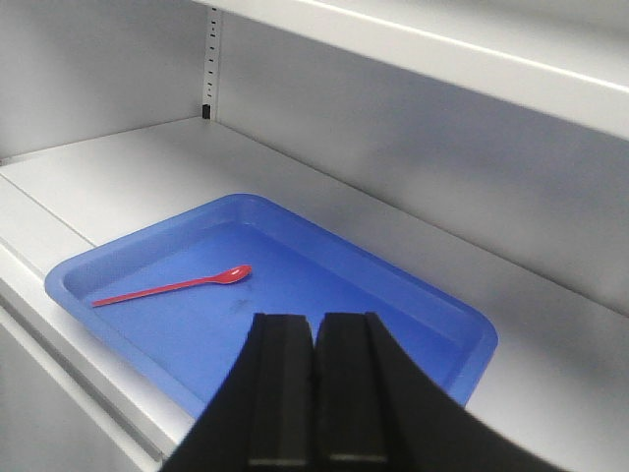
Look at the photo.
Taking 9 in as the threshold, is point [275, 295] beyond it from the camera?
yes
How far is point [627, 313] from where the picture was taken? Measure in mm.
The depth is 554 mm.
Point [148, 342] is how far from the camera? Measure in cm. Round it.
The camera is 39 cm from point [148, 342].
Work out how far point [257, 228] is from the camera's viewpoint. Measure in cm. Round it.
56 cm or so.
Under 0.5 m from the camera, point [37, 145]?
no
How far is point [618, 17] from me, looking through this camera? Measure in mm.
Around 492 mm.
